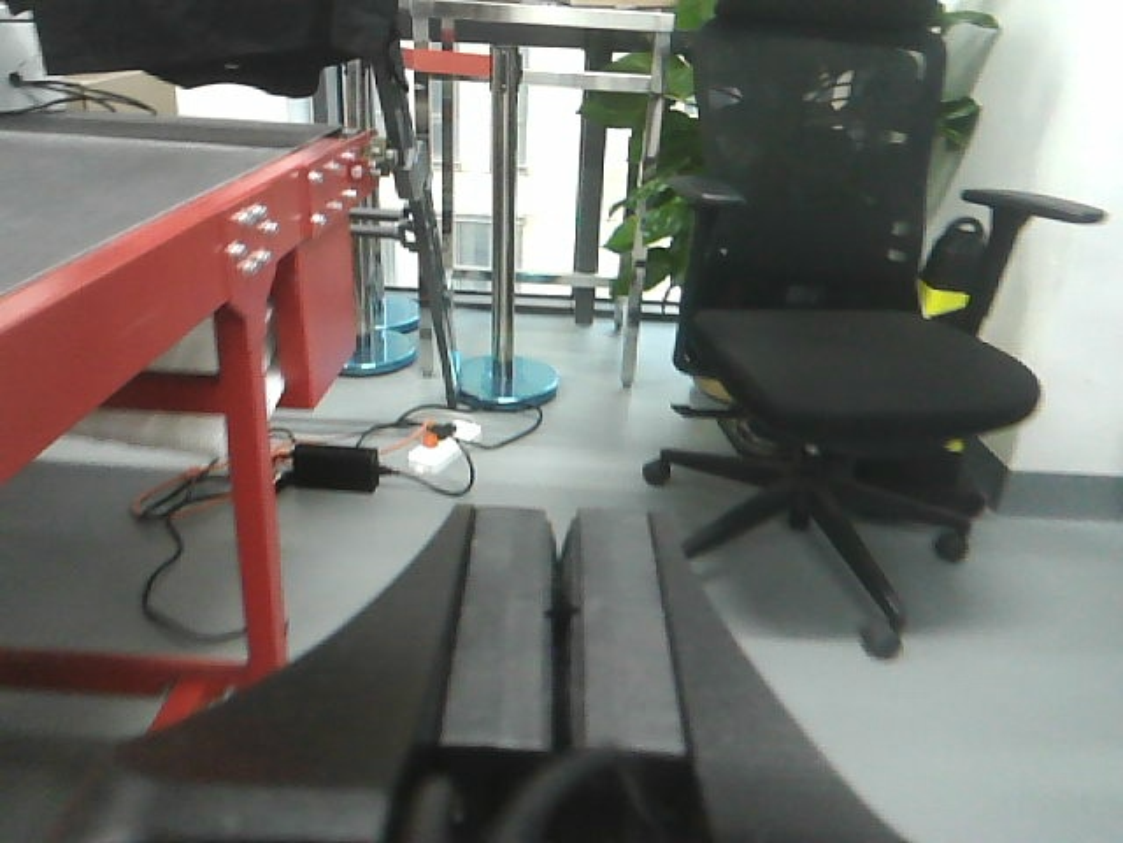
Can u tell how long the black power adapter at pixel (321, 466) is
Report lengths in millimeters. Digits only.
208
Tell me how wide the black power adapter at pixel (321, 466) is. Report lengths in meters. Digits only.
0.104
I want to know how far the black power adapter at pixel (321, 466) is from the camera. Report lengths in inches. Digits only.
81.1
